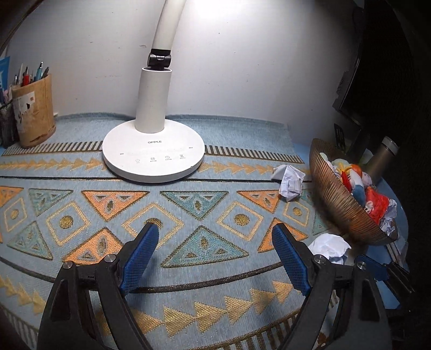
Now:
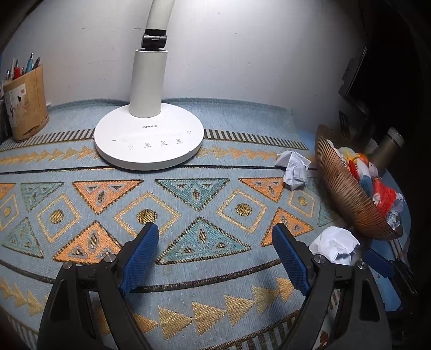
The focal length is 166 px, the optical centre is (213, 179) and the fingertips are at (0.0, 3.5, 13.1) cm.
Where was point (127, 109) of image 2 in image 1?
[133, 125]
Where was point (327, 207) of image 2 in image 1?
[322, 216]
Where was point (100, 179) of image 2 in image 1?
[108, 189]
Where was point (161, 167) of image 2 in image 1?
[165, 180]
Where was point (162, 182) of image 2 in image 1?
[167, 194]
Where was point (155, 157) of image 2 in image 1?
[160, 171]
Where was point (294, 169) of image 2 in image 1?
[289, 182]
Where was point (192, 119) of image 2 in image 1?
[194, 136]
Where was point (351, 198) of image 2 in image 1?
[344, 206]
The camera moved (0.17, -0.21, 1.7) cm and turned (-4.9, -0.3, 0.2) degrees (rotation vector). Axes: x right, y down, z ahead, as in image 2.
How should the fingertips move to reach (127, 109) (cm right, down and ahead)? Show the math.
Same point in image 1: (133, 125)
Lens distortion: too large to triangulate
Depth ≈ 22.2 cm
Right of the camera ≈ -13.7 cm
Down from the camera ≈ -11.1 cm
From the fingertips = (right, down, depth) - fingertips = (-13.7, -11.1, 22.2) - (0.0, 3.5, 13.1) = (-13.7, -14.6, 9.1) cm
Between the fingers? no
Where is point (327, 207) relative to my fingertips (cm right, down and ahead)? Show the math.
Same point in image 1: (322, 216)
Lens distortion: too large to triangulate
Depth ≈ 22.0 cm
Right of the camera ≈ 18.6 cm
Down from the camera ≈ 4.5 cm
From the fingertips = (right, down, depth) - fingertips = (18.6, 4.5, 22.0) - (0.0, 3.5, 13.1) = (18.6, 1.0, 8.9) cm
Between the fingers? no
